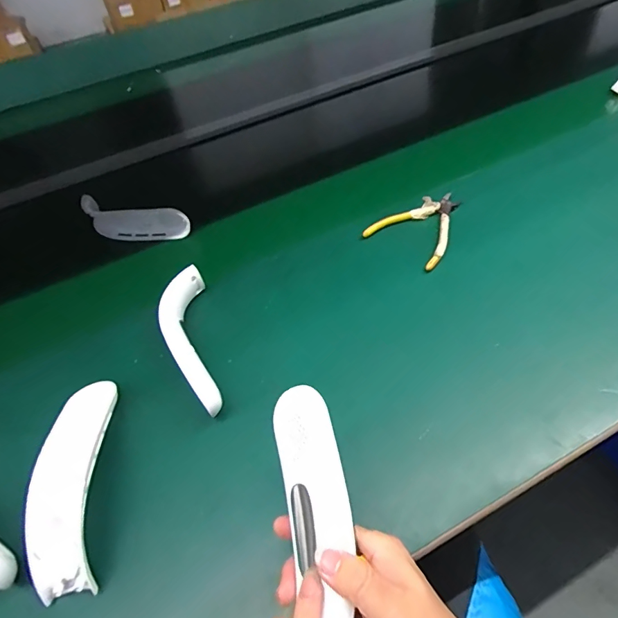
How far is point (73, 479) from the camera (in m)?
0.37
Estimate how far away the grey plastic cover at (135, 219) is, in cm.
67.5
